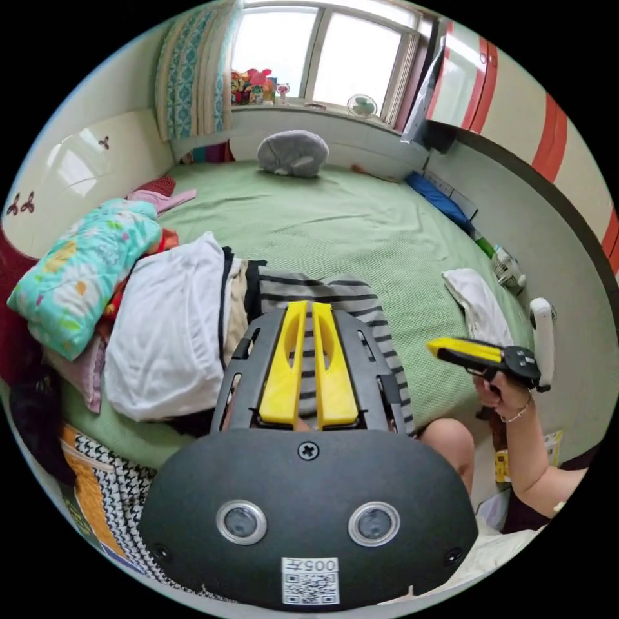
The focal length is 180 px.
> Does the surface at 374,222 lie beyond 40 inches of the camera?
no
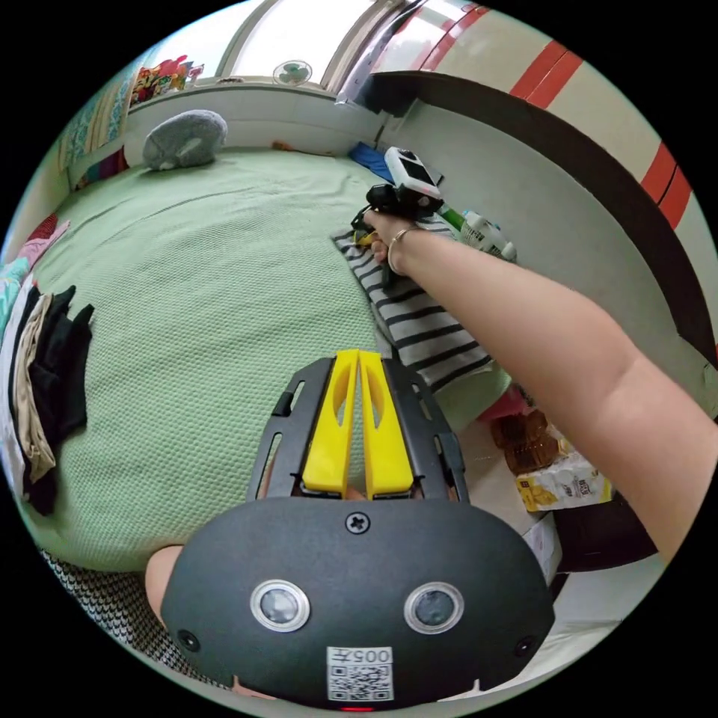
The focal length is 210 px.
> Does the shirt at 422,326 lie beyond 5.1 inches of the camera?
yes
